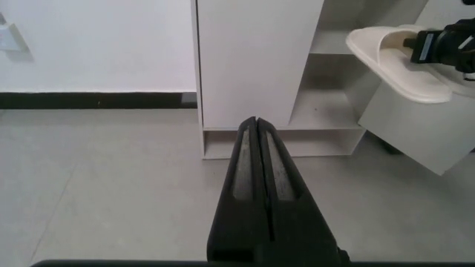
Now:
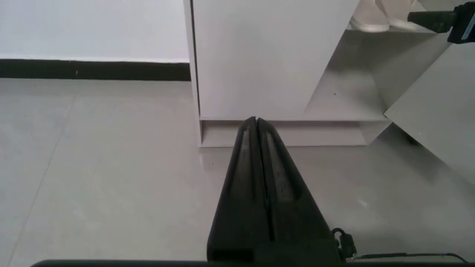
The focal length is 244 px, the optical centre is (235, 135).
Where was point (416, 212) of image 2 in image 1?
[400, 209]
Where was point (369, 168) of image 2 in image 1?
[354, 174]
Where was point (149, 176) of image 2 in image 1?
[159, 184]
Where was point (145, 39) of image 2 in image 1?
[158, 73]
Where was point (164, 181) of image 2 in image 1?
[172, 188]
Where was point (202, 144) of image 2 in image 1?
[205, 156]
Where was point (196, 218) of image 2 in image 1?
[200, 218]
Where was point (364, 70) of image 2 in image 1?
[338, 90]
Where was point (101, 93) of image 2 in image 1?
[117, 119]
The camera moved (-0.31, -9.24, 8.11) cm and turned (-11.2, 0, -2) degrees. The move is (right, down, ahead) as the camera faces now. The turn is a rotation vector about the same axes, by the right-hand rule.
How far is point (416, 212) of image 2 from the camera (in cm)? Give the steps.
Same point in image 1: (400, 209)
Lens distortion: small
Without the rotation = (400, 209) rotated by (11.2, 0, 2) degrees = (392, 165)
Shift in y = 165 - 212 = -47 px
Pixels from centre = 165 - 135 = 30 px
Depth = (focal length * move down - pixels from centre * move ahead) / shift = (244 * (-9.24) - 30 * 8.11) / (-47) = (-2254.56 - 243.3) / (-47) = -2497.86 / (-47) = 53.1 cm
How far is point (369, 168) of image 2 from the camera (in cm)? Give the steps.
Same point in image 1: (354, 174)
Lens distortion: small
Without the rotation = (354, 174) rotated by (11.2, 0, 2) degrees = (352, 130)
Shift in y = 130 - 168 = -38 px
Pixels from centre = 130 - 135 = -5 px
Depth = (focal length * move down - pixels from centre * move ahead) / shift = (244 * (-9.24) - (-5) * 8.11) / (-38) = (-2254.56 - (-40.55)) / (-38) = -2214.01 / (-38) = 58.3 cm
